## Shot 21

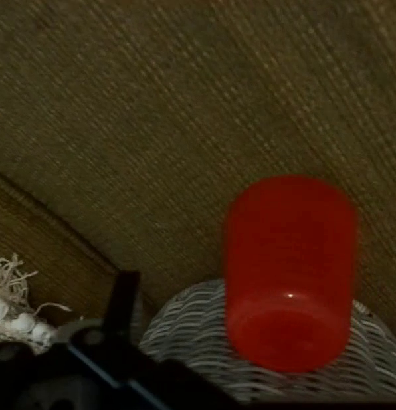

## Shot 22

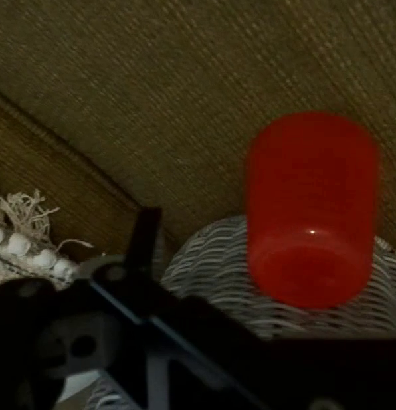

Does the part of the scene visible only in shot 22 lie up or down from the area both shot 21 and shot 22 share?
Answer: down
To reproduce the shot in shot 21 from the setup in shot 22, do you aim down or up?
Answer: up
